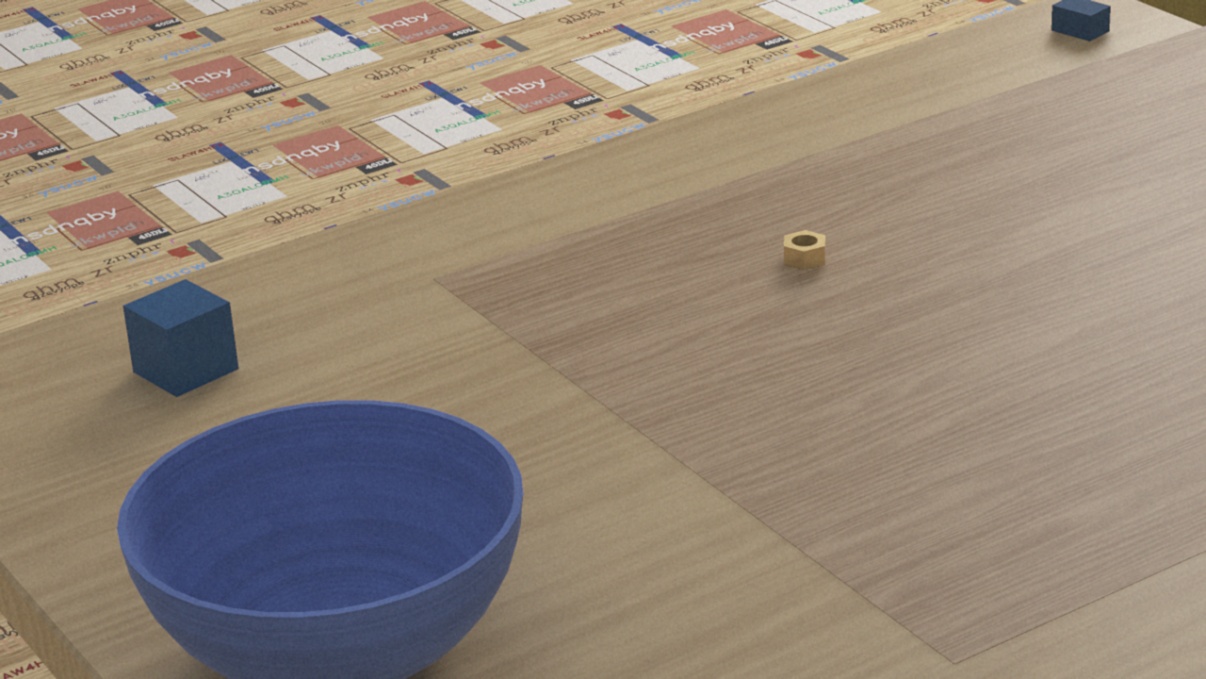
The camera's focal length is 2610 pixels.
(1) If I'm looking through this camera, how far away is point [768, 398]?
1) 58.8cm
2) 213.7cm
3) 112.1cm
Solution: 3) 112.1cm
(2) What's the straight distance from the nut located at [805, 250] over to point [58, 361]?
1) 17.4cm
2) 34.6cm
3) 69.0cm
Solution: 2) 34.6cm
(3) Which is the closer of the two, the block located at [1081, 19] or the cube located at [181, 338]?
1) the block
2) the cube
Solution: 2) the cube
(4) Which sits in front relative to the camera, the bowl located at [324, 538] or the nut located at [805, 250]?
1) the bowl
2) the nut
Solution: 1) the bowl
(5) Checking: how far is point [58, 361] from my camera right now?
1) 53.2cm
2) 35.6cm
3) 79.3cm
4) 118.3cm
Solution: 4) 118.3cm
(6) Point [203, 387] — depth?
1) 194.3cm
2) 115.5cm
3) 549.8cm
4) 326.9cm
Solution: 2) 115.5cm
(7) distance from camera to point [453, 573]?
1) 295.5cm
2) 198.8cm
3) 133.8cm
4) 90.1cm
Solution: 4) 90.1cm
